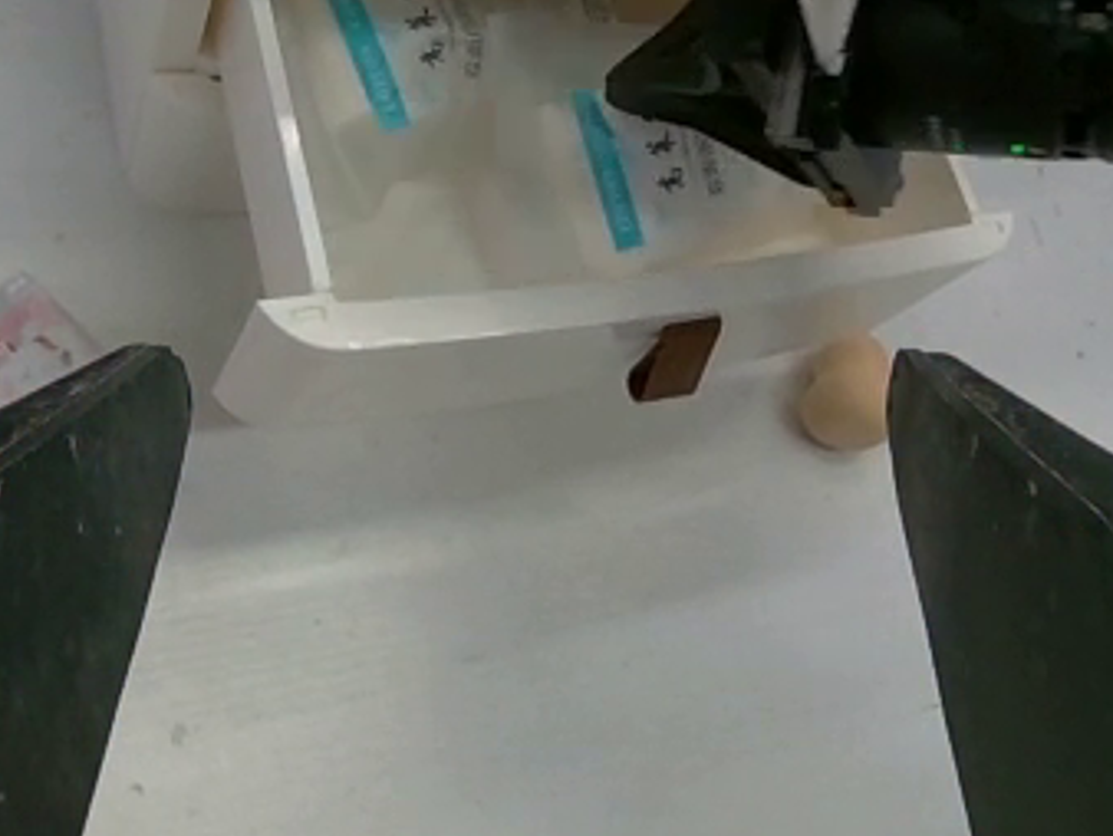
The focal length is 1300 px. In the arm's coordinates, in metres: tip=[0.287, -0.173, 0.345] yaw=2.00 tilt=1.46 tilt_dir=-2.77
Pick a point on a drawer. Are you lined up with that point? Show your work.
Drawer: pixel (334, 350)
Going straight down, the gripper lands at: (130, 791)
Error right in the image ~ 0.015 m
Error up in the image ~ 0.089 m
Image right, in the arm's axes = (cos(yaw), sin(yaw)) = (cos(2.00), sin(2.00)) = (-0.416, 0.909)
Image up, in the arm's axes = (-sin(yaw), cos(yaw)) = (-0.909, -0.416)
Move = error right * image right + error up * image up = 0.015 * (-0.416, 0.909) + 0.089 * (-0.909, -0.416) = (-0.087, -0.023) m
Target = tip + move = (0.287, -0.173) + (-0.087, -0.023) = (0.200, -0.196) m
Distance to move = sqrt((-0.087)**2 + (-0.023)**2) = 0.090 m
Lined up (within 0.02 m)? 0.090 >= 0.02, so no
